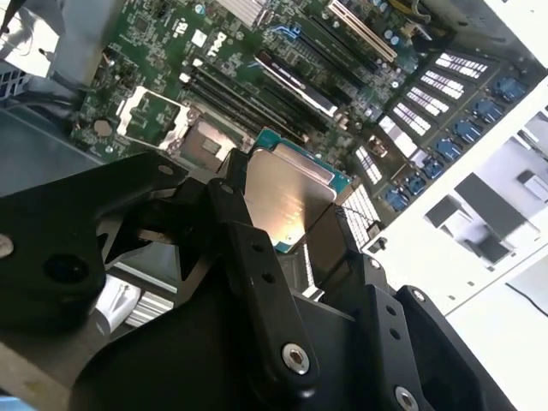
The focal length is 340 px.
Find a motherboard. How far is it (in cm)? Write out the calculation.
Pixel: (206, 73)
Edges: (92, 84), (403, 84)
Apparent size = 403 - 92 = 311 px
Physical size ≈ 34.2 cm
Distance = focal length × physical size / apparent size = 340 × 34.2 / 311 = 37.4 cm
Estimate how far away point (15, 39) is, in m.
0.271
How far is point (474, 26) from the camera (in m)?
0.255
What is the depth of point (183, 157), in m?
0.413
